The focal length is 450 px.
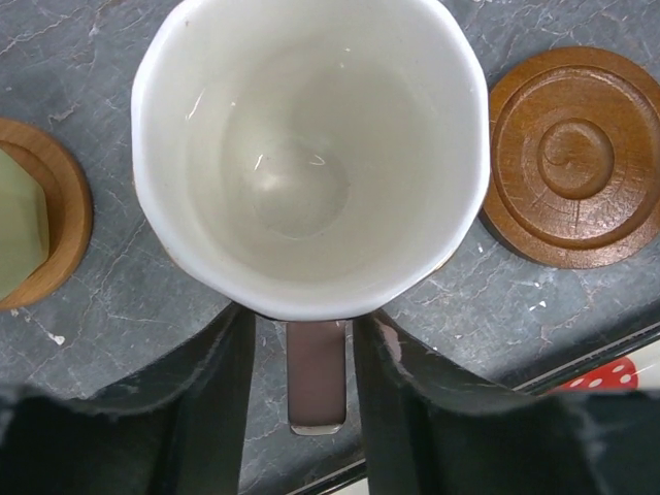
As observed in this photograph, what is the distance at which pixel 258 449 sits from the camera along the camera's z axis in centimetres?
21.7

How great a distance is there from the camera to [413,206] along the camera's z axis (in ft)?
0.393

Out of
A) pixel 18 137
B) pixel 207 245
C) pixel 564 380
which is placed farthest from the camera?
pixel 564 380

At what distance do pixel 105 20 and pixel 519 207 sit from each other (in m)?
0.220

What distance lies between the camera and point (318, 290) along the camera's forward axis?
10.6 centimetres

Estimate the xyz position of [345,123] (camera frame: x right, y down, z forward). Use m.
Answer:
(0.005, -0.040, 0.142)

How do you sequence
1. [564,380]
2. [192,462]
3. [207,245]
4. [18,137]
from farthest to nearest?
1. [564,380]
2. [18,137]
3. [207,245]
4. [192,462]

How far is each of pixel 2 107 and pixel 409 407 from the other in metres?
0.236

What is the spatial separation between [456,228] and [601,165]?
0.171 m

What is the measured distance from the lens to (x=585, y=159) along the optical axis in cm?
22.8

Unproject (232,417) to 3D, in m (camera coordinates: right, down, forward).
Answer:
(-0.022, 0.038, 0.097)

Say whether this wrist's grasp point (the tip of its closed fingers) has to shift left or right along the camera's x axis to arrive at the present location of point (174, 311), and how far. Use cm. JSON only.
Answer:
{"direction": "left", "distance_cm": 6.6}

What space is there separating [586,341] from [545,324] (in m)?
0.024

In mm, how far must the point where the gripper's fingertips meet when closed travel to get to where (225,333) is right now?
47

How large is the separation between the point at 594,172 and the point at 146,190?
0.220 m

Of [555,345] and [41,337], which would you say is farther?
[555,345]

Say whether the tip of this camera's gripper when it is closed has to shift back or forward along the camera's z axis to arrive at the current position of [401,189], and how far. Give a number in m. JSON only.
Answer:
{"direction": "back", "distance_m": 0.021}

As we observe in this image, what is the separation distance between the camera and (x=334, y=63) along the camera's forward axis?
0.404 ft

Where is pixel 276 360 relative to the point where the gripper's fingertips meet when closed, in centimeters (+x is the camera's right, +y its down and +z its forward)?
(-1.7, 3.6, 6.9)

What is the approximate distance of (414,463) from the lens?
0.211 ft

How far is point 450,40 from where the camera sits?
0.331 feet

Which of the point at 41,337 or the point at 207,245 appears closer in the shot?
the point at 207,245

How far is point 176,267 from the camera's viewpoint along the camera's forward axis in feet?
0.698

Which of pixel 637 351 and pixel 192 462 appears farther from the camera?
pixel 637 351

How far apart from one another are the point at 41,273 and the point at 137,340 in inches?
2.11

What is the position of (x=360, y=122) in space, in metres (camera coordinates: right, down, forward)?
(0.009, -0.039, 0.138)

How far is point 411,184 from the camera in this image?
0.124m
